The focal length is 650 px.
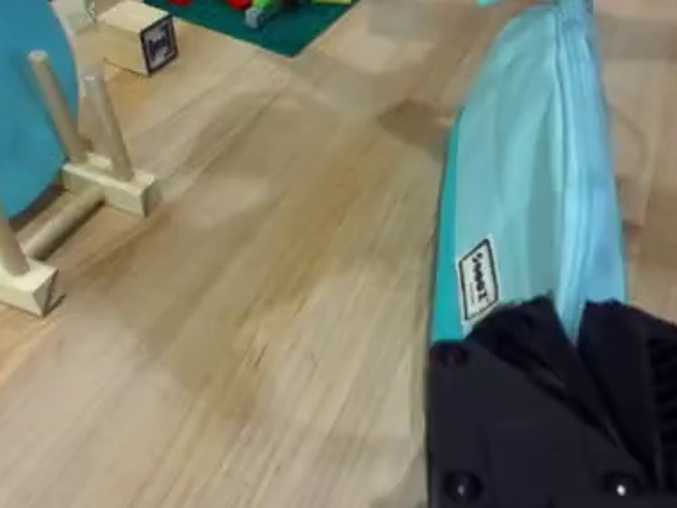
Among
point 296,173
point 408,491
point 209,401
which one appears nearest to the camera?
point 408,491

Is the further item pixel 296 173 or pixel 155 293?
pixel 296 173

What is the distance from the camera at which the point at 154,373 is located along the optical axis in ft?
0.878

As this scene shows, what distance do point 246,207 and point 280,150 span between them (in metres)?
0.049

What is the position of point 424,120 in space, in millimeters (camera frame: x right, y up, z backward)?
(53, 81, -392)

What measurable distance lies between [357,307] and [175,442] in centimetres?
9.4

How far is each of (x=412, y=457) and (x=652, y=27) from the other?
0.420 m

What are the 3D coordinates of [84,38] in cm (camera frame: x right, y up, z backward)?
(-15.7, 13.5, -43.1)

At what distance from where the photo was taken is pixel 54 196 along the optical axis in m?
0.331

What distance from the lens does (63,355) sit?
27.2cm

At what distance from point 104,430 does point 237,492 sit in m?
0.056

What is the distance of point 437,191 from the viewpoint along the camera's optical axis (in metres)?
0.348

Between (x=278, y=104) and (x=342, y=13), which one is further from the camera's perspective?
(x=342, y=13)

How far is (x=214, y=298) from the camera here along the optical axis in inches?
11.57

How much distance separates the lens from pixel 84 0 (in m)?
0.460

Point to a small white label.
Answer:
[478, 278]

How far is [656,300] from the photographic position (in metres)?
0.299

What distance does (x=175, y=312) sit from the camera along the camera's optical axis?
288 mm
